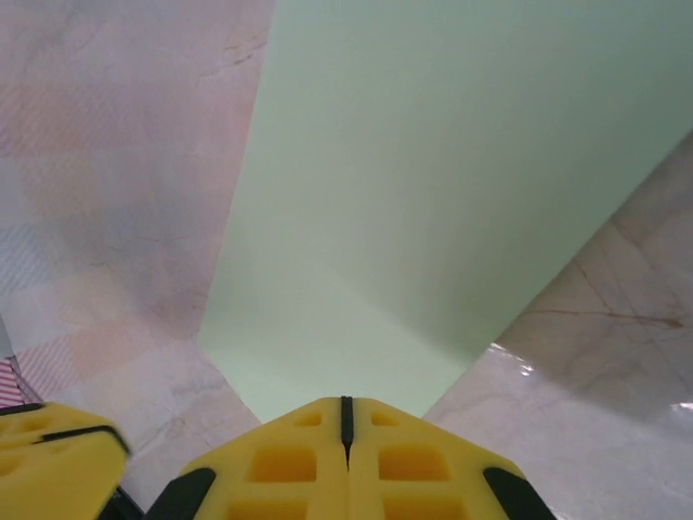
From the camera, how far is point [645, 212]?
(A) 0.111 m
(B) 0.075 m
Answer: B
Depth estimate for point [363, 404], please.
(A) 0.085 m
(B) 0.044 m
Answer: A
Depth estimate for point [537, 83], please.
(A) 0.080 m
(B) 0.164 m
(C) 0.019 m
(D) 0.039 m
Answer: A
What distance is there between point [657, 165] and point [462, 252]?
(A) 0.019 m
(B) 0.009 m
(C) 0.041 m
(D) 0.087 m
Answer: C
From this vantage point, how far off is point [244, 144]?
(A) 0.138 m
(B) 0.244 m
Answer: A
